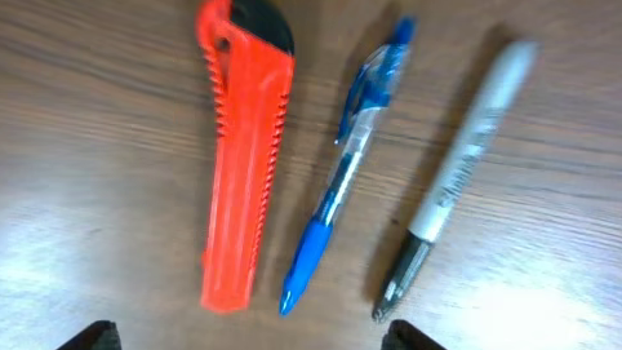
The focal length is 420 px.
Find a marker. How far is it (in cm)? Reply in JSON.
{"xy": [509, 70], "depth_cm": 15.9}
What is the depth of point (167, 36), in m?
0.172
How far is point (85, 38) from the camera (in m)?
0.174
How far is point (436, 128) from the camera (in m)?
0.178
